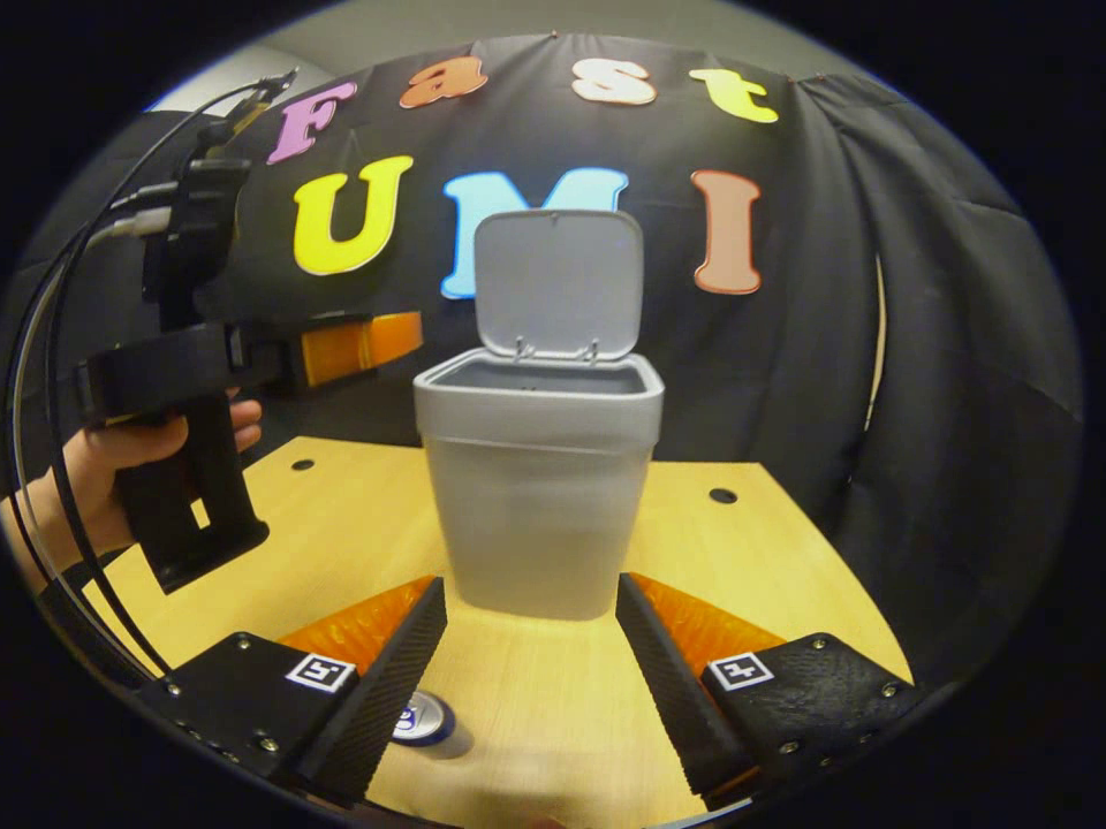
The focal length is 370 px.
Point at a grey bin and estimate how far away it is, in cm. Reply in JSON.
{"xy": [542, 404], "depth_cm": 24.8}
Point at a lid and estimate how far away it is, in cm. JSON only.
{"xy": [557, 263], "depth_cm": 38.1}
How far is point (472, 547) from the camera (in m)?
0.316
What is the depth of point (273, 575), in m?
0.338
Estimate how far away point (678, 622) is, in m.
0.099
